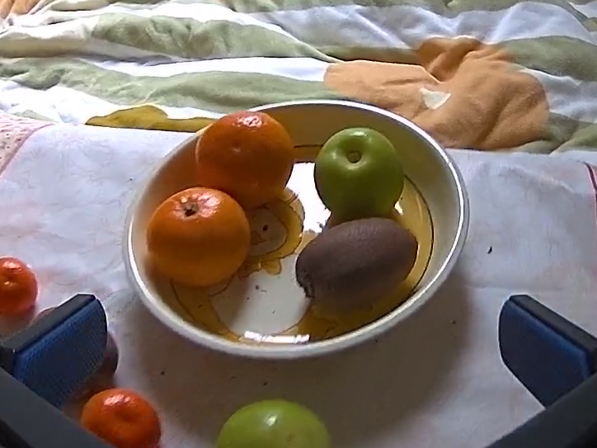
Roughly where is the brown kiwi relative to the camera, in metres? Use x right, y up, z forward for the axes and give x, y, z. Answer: (0.030, -0.055, 0.308)
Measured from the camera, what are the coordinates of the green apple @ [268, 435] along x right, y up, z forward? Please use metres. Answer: (-0.011, -0.116, 0.235)
